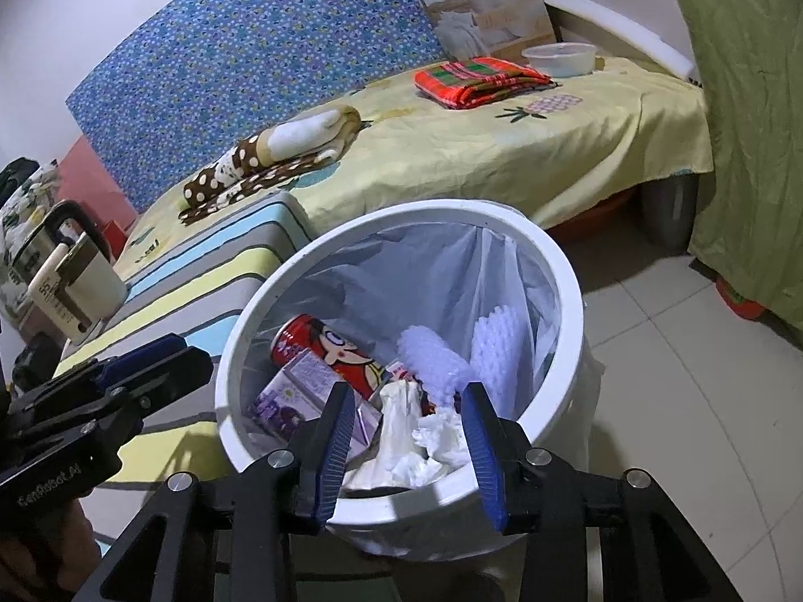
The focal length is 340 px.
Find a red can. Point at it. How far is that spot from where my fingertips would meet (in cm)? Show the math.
Where the fingertips would meet: pixel (406, 401), depth: about 12.9 cm
Red can: pixel (305, 331), depth: about 24.4 cm
Ahead = object depth - fingertip depth = 24.4 - 12.9 = 11.5 cm
Right of the fingertips: about -7.3 cm
Down from the fingertips: about -1.8 cm
Straight-line distance = sqrt(ahead^2 + right^2 + down^2) = sqrt(11.5^2 + (-7.3)^2 + (-1.8)^2) = 13.7 cm
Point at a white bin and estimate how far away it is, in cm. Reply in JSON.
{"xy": [442, 508], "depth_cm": 11.6}
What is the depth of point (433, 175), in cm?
52.5
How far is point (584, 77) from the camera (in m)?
0.65
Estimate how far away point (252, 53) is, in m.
1.01
